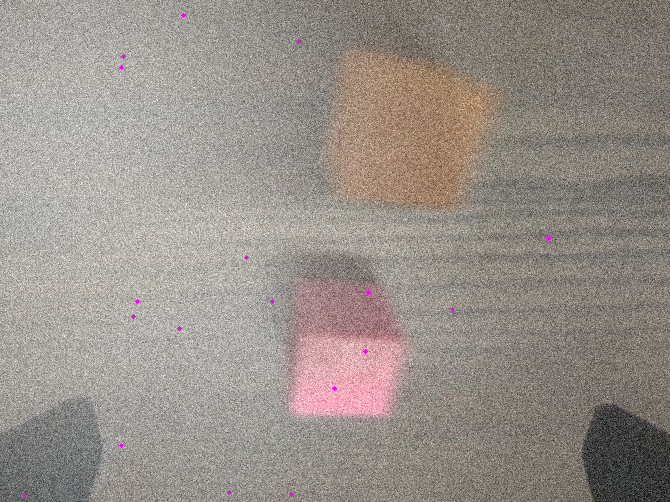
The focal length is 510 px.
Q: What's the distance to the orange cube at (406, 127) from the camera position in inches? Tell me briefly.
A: The orange cube at (406, 127) sits about 3.9 inches away.
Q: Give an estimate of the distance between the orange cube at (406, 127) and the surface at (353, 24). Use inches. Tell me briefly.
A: Approximately 1.3 inches.
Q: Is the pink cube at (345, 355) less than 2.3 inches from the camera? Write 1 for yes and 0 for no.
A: 0
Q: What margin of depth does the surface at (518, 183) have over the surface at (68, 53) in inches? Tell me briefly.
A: Around 1.2 inches deeper.
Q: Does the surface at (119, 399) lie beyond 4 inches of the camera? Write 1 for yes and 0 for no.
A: 1
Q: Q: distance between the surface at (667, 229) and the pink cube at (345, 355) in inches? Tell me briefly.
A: Around 4.3 inches.
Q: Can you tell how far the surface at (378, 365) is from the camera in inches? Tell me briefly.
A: 5.0 inches.
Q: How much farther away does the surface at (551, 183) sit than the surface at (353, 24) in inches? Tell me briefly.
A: 1.1 inches, approximately.
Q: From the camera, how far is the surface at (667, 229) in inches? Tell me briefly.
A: The camera is 6.1 inches from the surface at (667, 229).
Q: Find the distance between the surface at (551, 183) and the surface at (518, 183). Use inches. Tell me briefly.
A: Roughly 0.4 inches in a straight line.
